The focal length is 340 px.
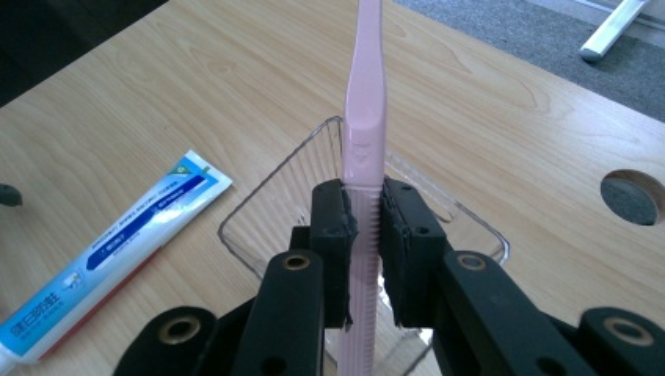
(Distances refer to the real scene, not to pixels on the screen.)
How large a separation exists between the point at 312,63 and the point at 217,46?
12.1 centimetres

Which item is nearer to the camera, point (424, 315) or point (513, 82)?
point (424, 315)

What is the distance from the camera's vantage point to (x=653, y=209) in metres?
0.27

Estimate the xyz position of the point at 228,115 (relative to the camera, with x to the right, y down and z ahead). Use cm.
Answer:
(-10.5, -7.4, 34.5)

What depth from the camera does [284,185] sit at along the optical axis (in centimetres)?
19.3

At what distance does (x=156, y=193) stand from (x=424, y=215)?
0.26 metres

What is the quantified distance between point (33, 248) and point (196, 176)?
15.6cm

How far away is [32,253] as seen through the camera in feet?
0.97

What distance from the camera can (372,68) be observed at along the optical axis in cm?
9.3

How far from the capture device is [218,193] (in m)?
0.29

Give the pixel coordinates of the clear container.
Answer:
[259, 212]

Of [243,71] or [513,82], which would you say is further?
[243,71]

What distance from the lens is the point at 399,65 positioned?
0.36 meters

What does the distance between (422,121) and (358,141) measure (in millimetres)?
246

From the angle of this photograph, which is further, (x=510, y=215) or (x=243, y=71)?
(x=243, y=71)

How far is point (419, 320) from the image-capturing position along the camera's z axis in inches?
3.13

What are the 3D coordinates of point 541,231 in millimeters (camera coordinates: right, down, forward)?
(162, 34, 262)

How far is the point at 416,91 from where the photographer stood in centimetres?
33.7
